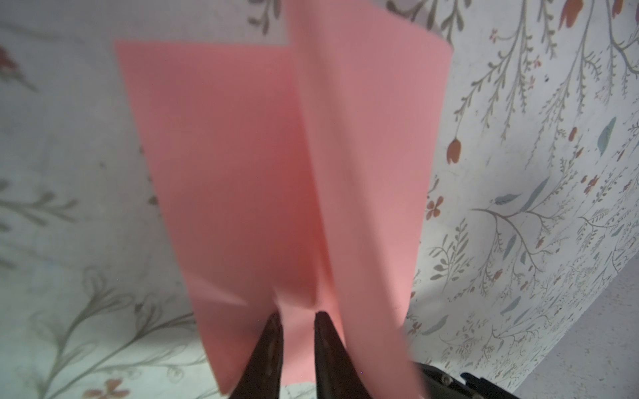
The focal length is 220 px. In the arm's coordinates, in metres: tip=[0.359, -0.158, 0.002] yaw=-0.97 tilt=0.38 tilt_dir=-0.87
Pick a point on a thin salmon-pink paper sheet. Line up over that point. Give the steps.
Thin salmon-pink paper sheet: at (318, 254)
Spot straight below the gripper: (296, 321)
Gap right in the picture ≈ 0.009 m
Gap up in the picture ≈ 0.030 m
Picture right, in the arm's axes = (cos(yaw), sin(yaw)) = (cos(-0.97), sin(-0.97)) = (0.565, -0.825)
Picture up, in the arm's axes = (-sin(yaw), cos(yaw)) = (0.825, 0.565)
Move = gap right × picture right + gap up × picture up = 0.009 × (0.565, -0.825) + 0.030 × (0.825, 0.565) = (0.030, 0.010) m
Goal = tip + move = (0.359, -0.158) + (0.030, 0.010) = (0.389, -0.148) m
Length of the move = √(0.030² + 0.010²) = 0.032 m
Lined up to begin with (within 0.02 m)? 0.032 ≥ 0.02, so no
